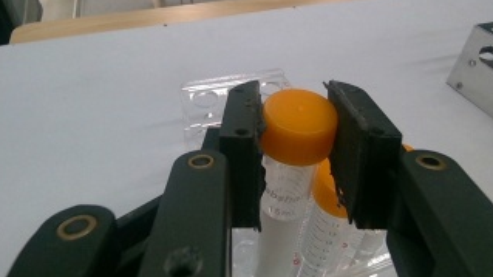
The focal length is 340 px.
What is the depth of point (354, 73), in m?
0.392
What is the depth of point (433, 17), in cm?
52.2
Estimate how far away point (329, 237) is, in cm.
11.8
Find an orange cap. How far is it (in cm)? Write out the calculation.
Location: (299, 112)
Endpoints: (267, 125), (335, 129)
Size in the image = sqrt((335 - 267)^2 + (129 - 125)^2) = 68 px
True size ≈ 1.9 cm
Distance = focal length * true size / size in the image = 340 * 1.9 / 68 = 9.5 cm
